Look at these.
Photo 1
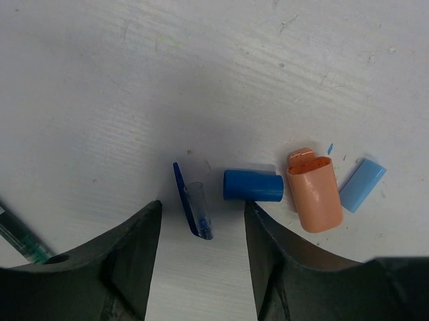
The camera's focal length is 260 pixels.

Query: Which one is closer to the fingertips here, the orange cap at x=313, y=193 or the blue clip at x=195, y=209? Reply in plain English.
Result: Closest is the blue clip.
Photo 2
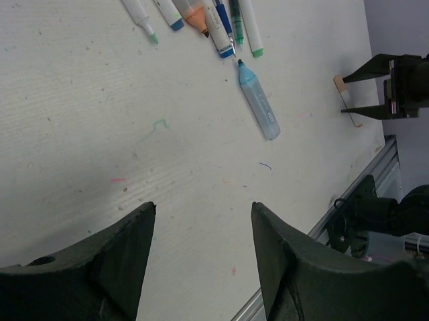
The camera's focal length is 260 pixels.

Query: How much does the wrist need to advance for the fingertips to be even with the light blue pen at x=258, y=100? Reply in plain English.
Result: 17.4 centimetres from the fingertips.
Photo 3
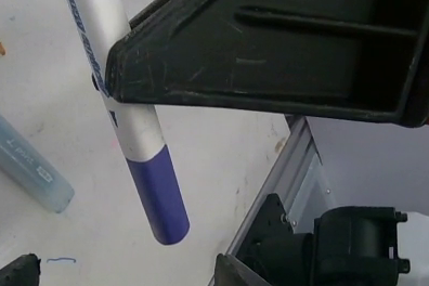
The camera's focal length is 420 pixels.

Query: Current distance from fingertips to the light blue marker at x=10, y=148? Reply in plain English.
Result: Roughly 13.9 centimetres.
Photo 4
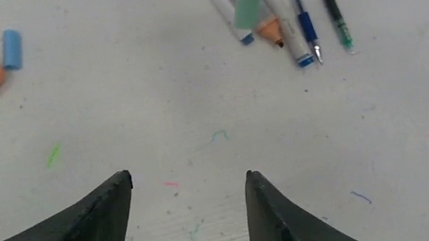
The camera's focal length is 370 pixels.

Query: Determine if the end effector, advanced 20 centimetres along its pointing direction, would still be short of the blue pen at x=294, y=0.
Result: yes
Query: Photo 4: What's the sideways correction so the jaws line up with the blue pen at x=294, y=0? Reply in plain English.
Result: Estimate: 9.4 centimetres to the right.
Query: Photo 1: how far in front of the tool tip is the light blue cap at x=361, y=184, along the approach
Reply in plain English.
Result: I'd say 0.5 centimetres.
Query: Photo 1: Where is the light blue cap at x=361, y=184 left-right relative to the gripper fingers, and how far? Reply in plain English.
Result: Something like 8.8 centimetres to the right.
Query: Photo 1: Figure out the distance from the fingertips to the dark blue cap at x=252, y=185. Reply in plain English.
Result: That's about 3.1 centimetres.
